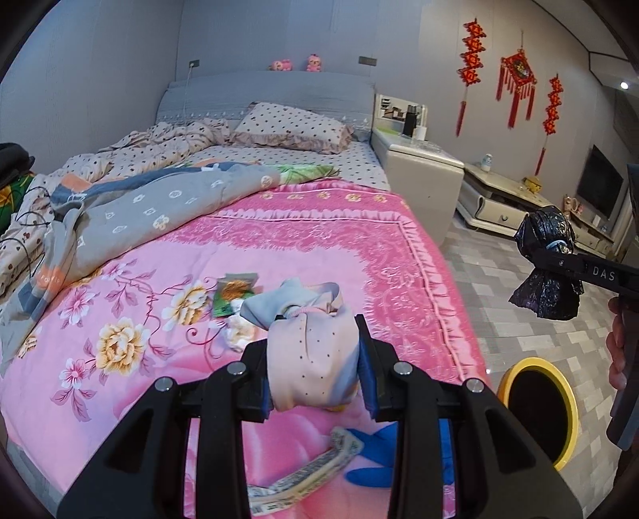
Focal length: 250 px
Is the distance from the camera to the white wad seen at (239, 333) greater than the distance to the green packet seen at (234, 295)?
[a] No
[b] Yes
[a] No
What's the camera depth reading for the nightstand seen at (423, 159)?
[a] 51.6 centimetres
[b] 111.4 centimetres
[b] 111.4 centimetres
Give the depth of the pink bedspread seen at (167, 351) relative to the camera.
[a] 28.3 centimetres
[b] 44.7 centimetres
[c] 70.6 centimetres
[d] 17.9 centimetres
[a] 28.3 centimetres
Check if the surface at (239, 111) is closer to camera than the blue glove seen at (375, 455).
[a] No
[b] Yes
[a] No
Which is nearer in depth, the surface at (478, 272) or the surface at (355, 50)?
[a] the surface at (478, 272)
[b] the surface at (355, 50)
[a] the surface at (478, 272)
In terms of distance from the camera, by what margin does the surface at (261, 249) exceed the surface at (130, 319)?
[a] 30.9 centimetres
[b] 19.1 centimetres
[b] 19.1 centimetres
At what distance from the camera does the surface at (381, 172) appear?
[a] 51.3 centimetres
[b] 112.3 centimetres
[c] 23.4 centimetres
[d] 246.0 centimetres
[b] 112.3 centimetres
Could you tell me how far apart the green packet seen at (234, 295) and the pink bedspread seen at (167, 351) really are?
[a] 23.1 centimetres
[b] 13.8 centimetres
[b] 13.8 centimetres
